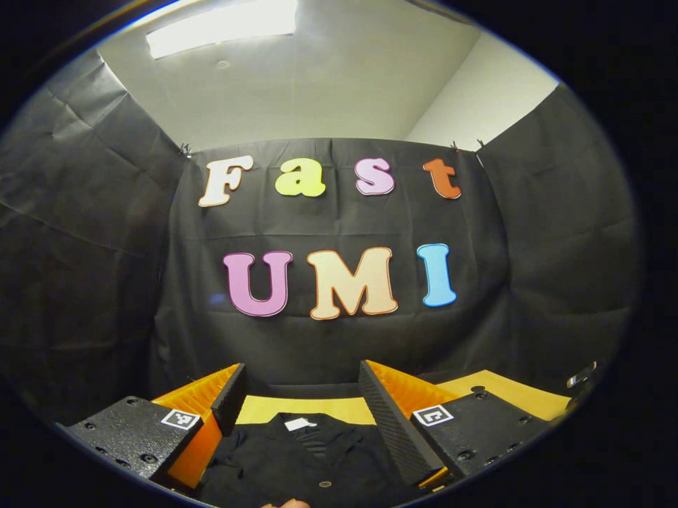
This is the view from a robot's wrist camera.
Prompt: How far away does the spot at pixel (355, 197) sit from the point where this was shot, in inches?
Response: 36.5 in

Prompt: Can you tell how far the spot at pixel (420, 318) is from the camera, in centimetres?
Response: 79.5 cm

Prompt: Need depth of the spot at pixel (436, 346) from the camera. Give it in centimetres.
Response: 76.3 cm

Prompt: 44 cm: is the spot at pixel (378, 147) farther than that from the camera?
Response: yes

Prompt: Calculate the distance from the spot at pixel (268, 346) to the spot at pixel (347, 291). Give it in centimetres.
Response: 39.4 cm

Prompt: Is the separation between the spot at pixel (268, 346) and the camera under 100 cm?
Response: yes

